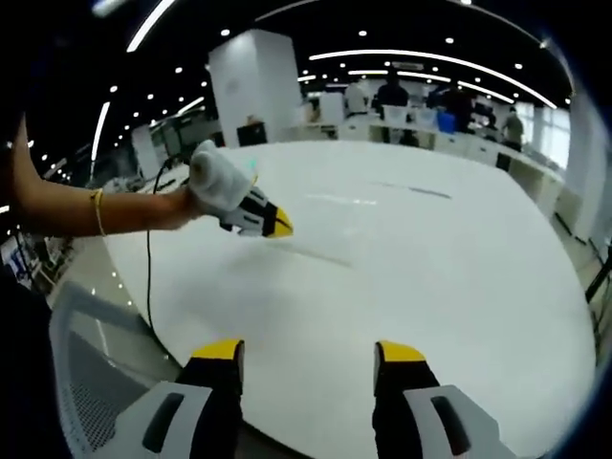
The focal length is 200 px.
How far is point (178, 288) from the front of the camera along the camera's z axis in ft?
0.97

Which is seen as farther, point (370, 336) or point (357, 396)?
point (370, 336)

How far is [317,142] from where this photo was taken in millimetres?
1118

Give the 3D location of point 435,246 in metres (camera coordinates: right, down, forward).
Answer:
(0.224, 0.004, 0.303)

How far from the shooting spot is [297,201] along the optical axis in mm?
484

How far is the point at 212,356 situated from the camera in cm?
8.0

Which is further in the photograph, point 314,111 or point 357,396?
point 314,111

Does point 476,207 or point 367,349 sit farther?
point 476,207

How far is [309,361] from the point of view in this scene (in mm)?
191

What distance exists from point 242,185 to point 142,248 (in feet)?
1.46

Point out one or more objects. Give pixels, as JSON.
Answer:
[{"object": "bracelet", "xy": [98, 210]}]

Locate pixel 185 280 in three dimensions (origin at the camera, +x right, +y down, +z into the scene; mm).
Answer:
(-216, 66, 309)

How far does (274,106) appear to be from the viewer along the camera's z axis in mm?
2210

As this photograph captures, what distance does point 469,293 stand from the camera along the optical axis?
0.711 feet

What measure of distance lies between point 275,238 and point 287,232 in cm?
5.7

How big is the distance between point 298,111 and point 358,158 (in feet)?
6.60

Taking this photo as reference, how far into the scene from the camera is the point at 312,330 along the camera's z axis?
0.22 metres

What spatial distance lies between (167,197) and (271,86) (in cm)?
269.0
